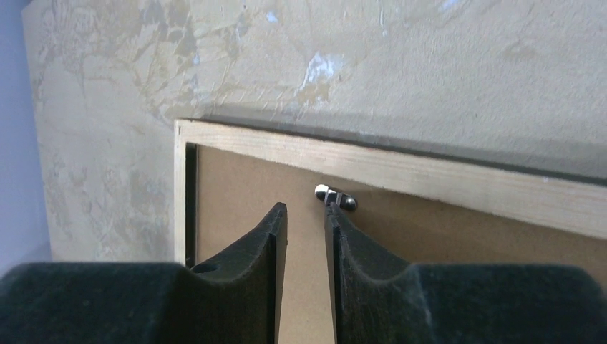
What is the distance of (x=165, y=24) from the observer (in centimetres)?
23.9

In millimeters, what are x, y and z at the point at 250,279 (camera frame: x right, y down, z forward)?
(-12, 21, 65)

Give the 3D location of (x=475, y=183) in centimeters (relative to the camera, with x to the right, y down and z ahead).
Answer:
(5.7, 0.2, 10.5)

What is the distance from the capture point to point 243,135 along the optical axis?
17.1cm

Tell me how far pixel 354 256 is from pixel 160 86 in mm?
238

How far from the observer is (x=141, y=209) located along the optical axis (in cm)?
30.1

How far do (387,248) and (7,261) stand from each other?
0.653 m

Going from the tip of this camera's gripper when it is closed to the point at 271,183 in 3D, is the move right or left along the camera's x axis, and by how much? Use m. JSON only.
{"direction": "left", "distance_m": 0.020}

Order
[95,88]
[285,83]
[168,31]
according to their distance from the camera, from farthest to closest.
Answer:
[95,88] > [168,31] > [285,83]

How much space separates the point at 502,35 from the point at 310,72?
8.7cm

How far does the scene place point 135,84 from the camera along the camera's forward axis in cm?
27.9

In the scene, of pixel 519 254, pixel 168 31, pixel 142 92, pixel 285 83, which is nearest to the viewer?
pixel 519 254

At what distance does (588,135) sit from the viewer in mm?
101

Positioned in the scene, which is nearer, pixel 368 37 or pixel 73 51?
pixel 368 37

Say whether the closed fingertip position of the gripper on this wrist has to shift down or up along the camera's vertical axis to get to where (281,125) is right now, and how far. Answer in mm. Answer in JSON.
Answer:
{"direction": "up", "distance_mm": 45}

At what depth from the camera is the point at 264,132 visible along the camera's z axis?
0.162m

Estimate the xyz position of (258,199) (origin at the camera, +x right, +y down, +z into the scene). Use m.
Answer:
(-0.030, 0.013, 0.185)

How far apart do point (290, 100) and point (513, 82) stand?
10.6cm

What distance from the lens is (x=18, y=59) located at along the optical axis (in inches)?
19.31

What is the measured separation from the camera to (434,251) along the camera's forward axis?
5.00 inches

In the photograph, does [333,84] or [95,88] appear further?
[95,88]

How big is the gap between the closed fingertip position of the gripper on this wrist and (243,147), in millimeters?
52

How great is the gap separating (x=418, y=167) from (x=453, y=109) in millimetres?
31

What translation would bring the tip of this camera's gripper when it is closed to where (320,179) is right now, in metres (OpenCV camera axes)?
(0.007, -0.014, 0.007)

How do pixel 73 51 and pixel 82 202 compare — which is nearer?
pixel 73 51

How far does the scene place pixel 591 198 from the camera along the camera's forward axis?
88mm
